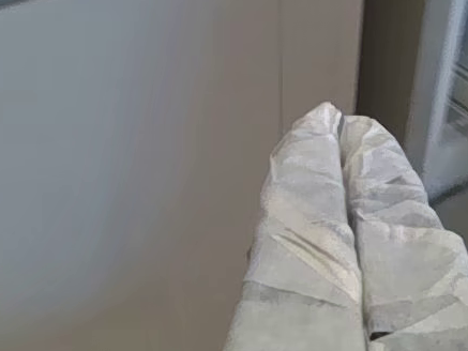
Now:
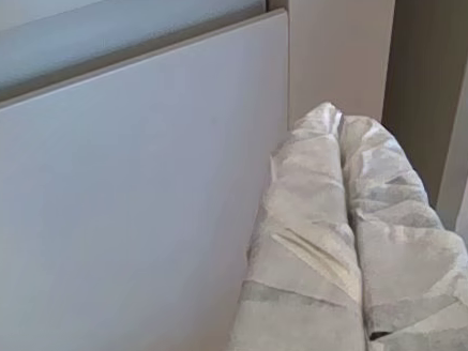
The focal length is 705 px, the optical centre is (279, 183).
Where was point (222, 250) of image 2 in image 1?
[222, 150]
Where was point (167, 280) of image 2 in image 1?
[176, 172]
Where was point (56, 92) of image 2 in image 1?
out of view
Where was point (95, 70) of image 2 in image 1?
out of view
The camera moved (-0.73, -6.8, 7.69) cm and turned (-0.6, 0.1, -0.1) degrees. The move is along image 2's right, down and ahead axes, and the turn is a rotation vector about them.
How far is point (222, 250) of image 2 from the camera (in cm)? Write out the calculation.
Same point in image 1: (222, 150)
Lens distortion: small
Without the rotation = (222, 150) rotated by (0.6, -0.1, 0.1) degrees = (221, 142)
Parallax in y = 142 - 250 = -108 px
Pixels from centre = 142 - 183 = -41 px
Depth = (focal length · move down - pixels from centre · move ahead) / parallax = (705 · (-6.8) - (-41) · 7.69) / (-108) = (-4794 - (-315.29)) / (-108) = -4478.71 / (-108) = 41.5 cm
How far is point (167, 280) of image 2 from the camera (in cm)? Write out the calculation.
Same point in image 1: (176, 172)
Lens distortion: small
Without the rotation = (176, 172) rotated by (0.6, -0.1, 0.1) degrees = (175, 164)
Parallax in y = 164 - 280 = -116 px
Pixels from centre = 164 - 183 = -19 px
Depth = (focal length · move down - pixels from centre · move ahead) / parallax = (705 · (-6.8) - (-19) · 7.69) / (-116) = (-4794 - (-146.11)) / (-116) = -4647.89 / (-116) = 40.1 cm
